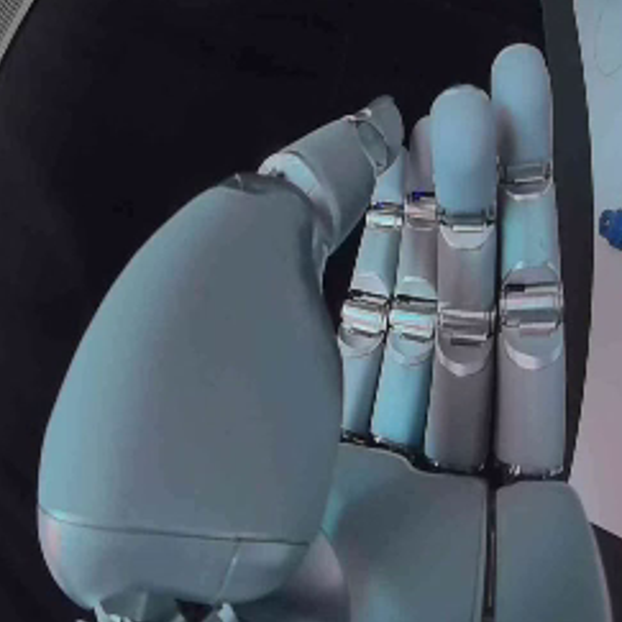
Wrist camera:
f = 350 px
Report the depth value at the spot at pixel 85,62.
approx. 78.5 centimetres
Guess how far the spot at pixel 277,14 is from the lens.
approx. 70.7 centimetres
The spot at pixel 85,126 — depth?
approx. 75.7 centimetres
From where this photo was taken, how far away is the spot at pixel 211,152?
approx. 69.3 centimetres
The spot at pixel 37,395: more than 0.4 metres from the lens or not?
yes
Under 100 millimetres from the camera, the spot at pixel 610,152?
no
